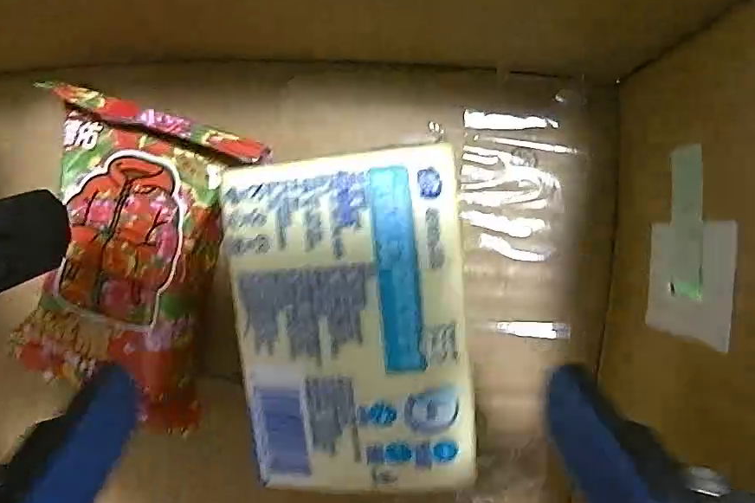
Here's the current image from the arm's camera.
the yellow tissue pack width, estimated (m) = 0.06
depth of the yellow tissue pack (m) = 0.12
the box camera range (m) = 0.10
